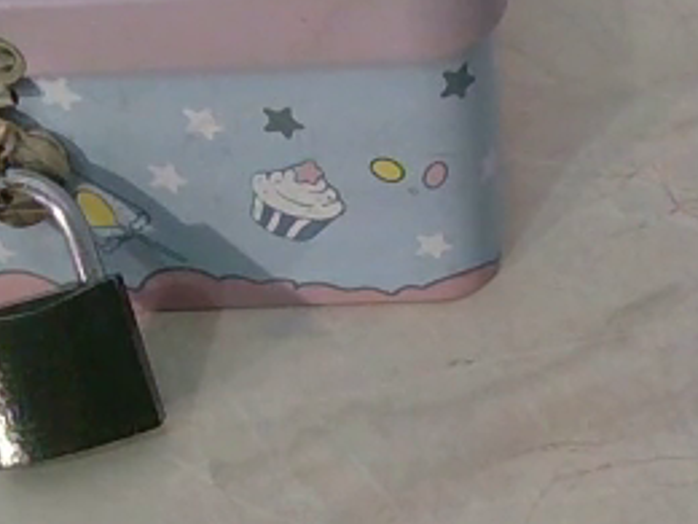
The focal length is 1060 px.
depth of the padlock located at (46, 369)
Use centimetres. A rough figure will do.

19 cm

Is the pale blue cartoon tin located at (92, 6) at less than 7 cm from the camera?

no

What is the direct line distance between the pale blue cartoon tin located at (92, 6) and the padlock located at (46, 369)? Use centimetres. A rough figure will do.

6 cm

